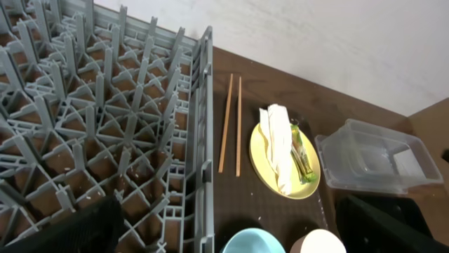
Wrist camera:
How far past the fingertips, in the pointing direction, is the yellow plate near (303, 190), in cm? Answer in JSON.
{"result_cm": 30.3}
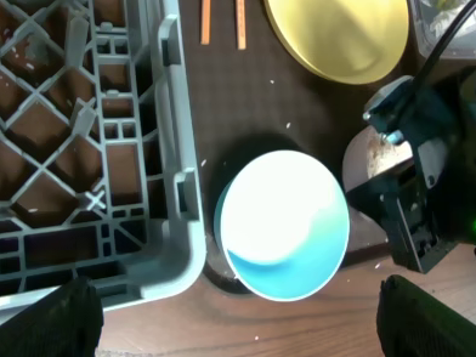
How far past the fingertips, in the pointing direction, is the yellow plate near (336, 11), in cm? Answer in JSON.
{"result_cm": 37.6}
